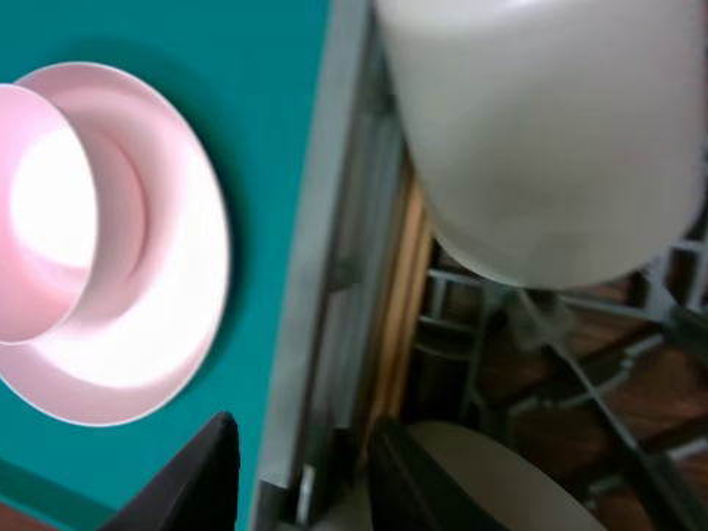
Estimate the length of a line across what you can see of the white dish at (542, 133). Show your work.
True size ≈ 6.7 cm
Edge pixels: (409, 144), (704, 144)
Size in the image = 704 − 409 = 295 px
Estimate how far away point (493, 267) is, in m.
0.135
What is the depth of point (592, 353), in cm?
17.6
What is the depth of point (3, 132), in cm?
23.9
